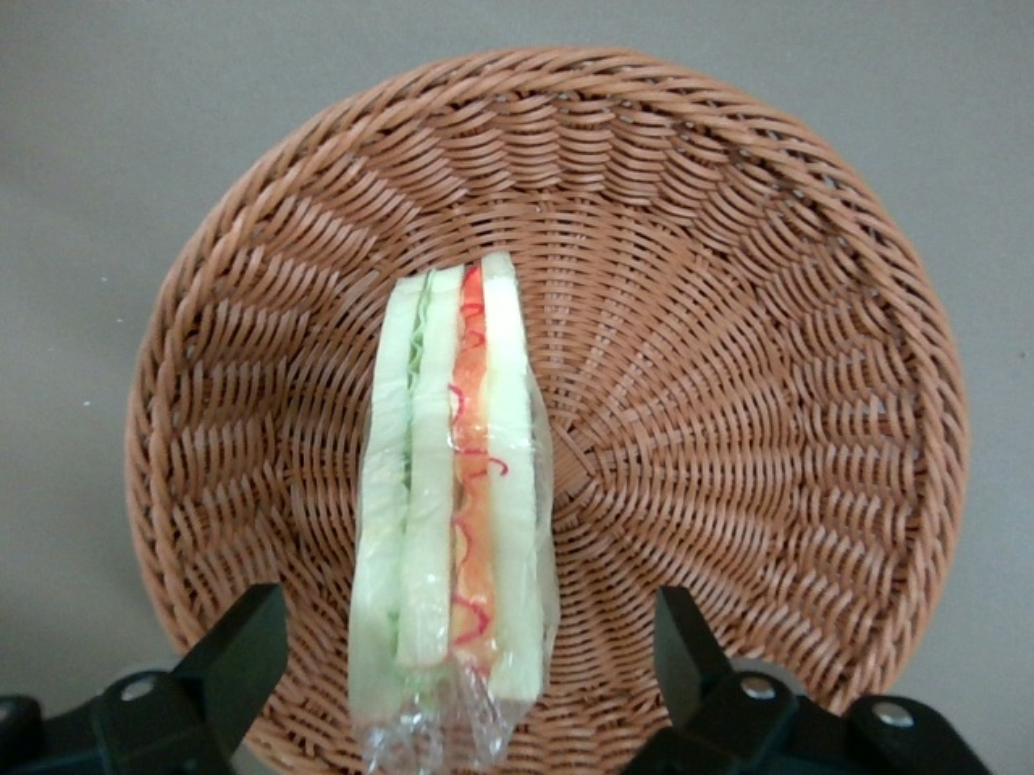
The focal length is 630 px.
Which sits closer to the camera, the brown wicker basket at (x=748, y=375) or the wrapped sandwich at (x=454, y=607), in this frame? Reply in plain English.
I'd say the wrapped sandwich.

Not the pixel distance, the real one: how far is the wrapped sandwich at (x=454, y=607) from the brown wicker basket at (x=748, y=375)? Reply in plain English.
I'd say 16.0 centimetres.

